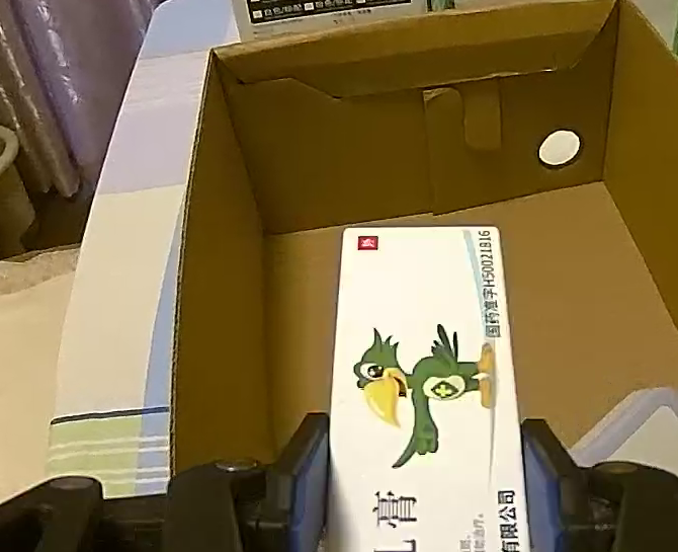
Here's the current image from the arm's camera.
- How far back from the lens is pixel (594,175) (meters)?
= 0.440
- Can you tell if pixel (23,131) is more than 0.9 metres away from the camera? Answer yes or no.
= yes
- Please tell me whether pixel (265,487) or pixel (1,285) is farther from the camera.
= pixel (1,285)
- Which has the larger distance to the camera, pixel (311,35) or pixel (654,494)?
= pixel (311,35)
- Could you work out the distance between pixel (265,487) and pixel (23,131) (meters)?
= 1.737
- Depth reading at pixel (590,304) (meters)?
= 0.388
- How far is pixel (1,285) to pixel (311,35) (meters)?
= 0.672
